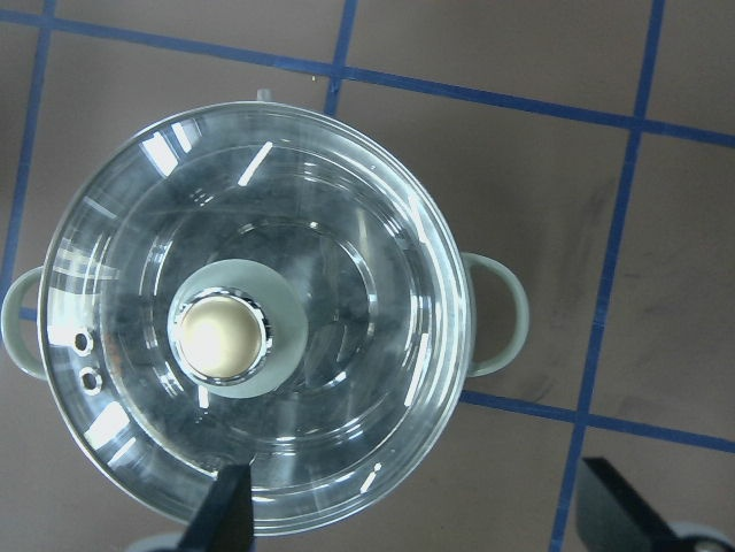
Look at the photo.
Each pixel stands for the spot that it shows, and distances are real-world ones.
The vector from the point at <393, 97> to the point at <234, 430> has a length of 28 centimeters.
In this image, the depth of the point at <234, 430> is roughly 35 centimeters.
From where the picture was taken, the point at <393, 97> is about 42 centimeters away.
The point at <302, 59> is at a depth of 43 centimeters.
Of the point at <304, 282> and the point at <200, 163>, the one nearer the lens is the point at <200, 163>.
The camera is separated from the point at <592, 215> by 42 centimeters.
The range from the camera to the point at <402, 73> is 42 centimeters.
